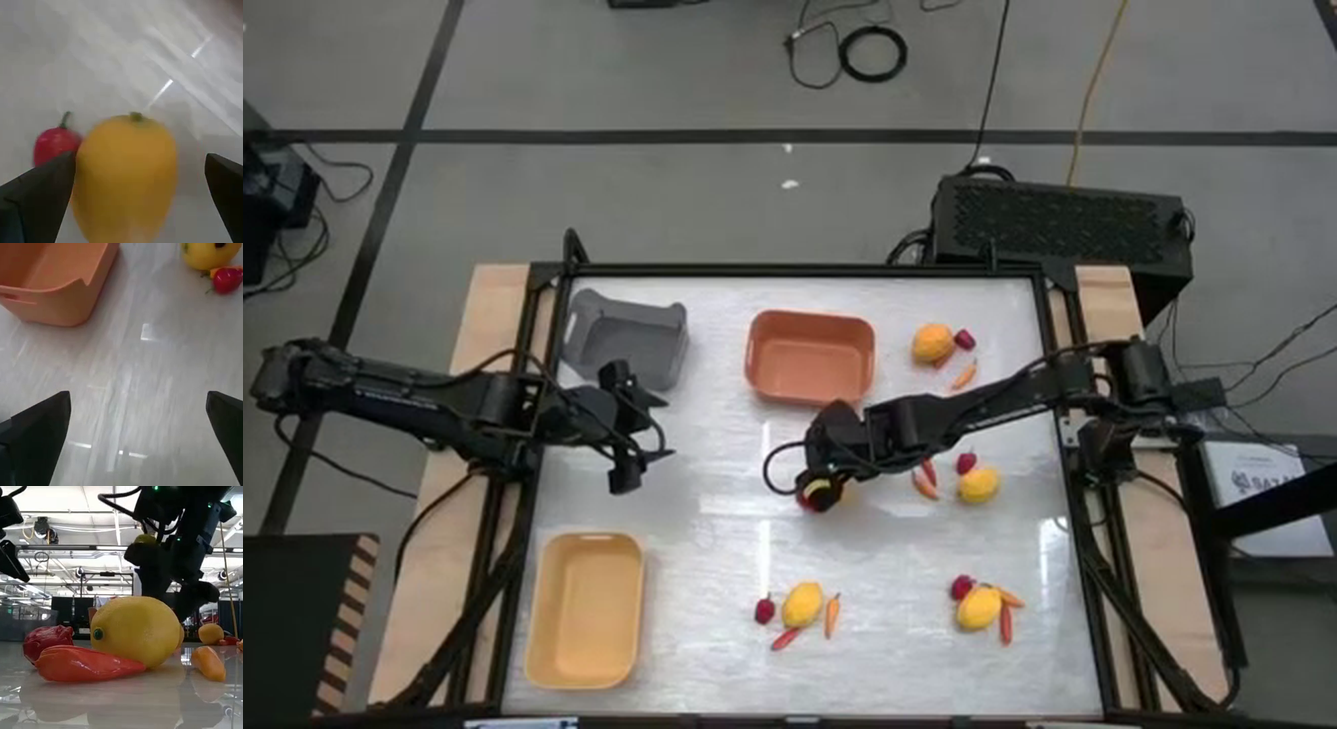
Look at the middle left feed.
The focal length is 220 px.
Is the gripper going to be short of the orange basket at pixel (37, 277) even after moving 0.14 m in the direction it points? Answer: Yep.
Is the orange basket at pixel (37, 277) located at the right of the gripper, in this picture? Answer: Nope.
